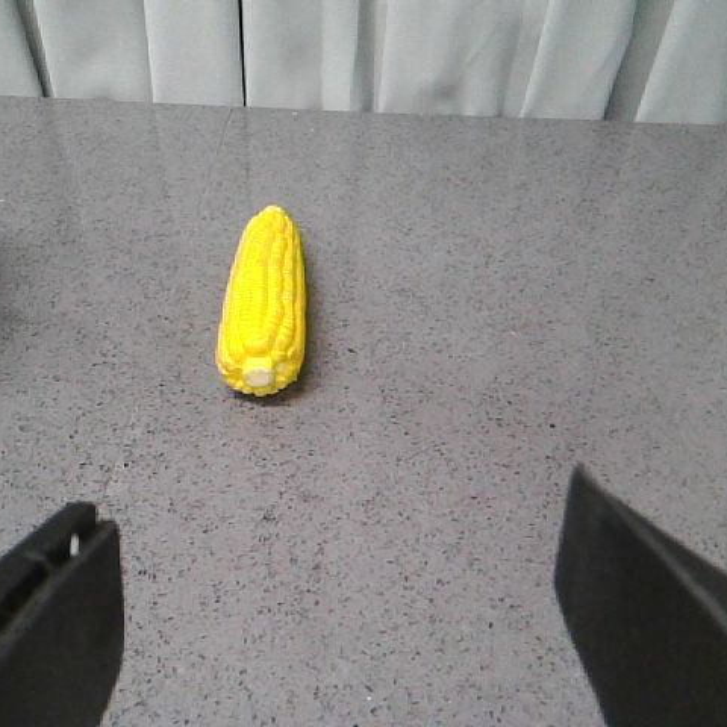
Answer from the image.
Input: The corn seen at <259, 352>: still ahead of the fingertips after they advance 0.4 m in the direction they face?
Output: no
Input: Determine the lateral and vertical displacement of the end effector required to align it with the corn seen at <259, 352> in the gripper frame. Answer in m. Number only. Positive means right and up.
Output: [-0.038, -0.074]
